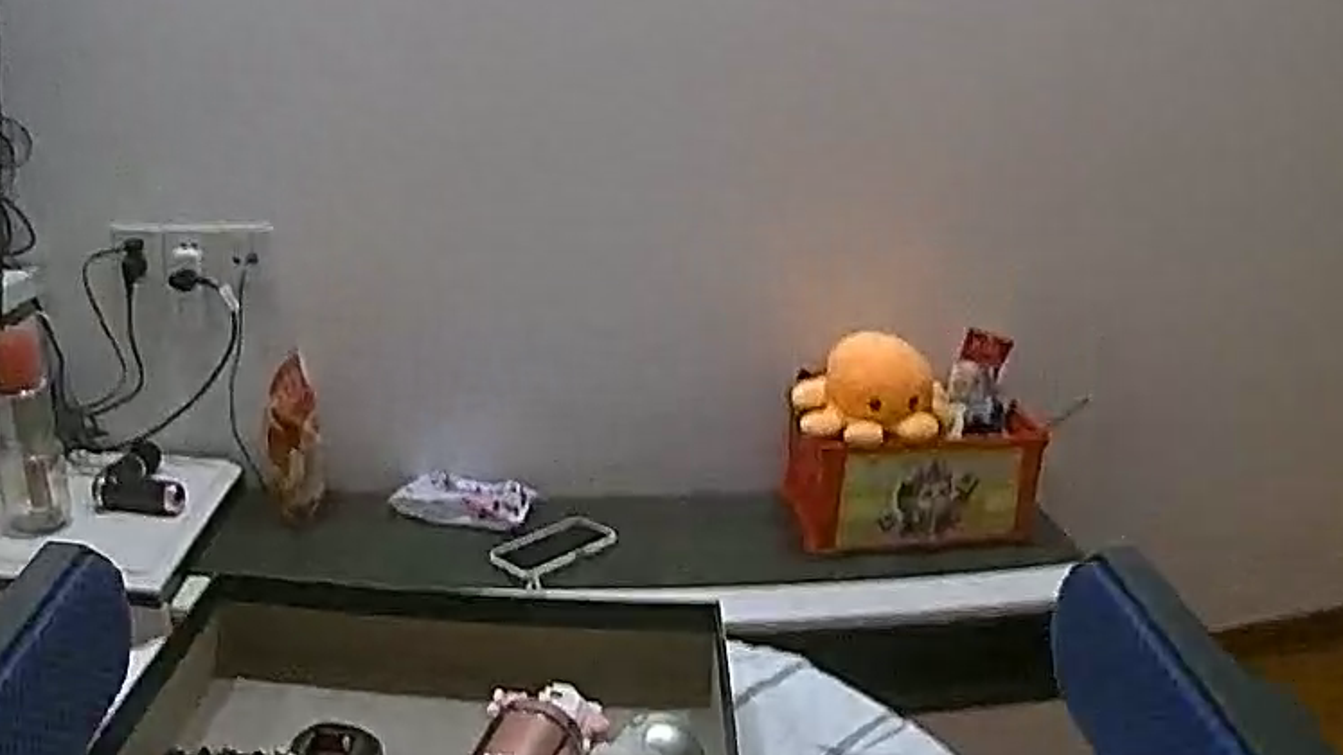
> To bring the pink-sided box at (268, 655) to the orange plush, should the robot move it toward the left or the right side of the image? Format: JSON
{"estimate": "right"}
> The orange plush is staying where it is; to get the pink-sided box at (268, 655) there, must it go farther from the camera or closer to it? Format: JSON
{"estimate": "farther"}
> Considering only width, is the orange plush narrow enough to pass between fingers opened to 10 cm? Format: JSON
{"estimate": false}
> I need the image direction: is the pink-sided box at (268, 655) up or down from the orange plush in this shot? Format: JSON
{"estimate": "down"}
